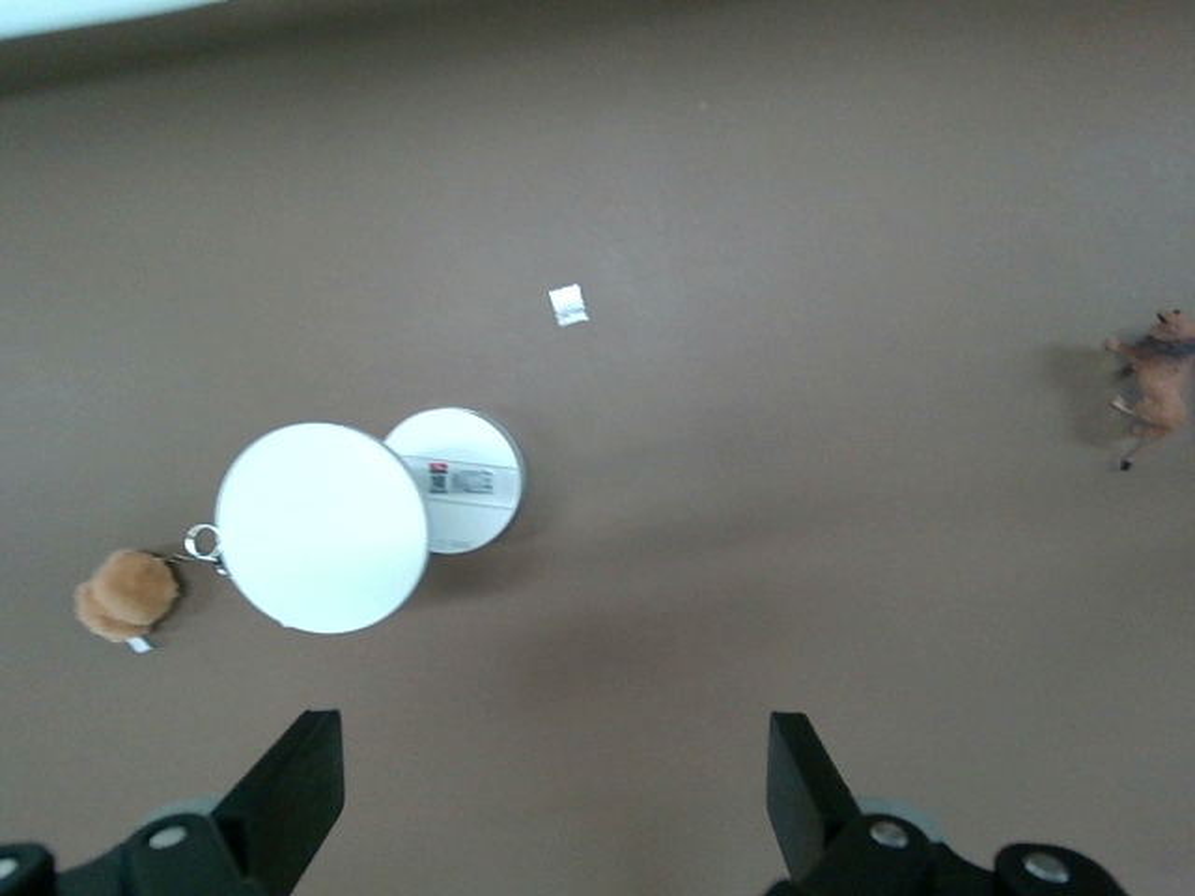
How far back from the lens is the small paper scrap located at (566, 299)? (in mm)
593 millimeters
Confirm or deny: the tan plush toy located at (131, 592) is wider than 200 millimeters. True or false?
false
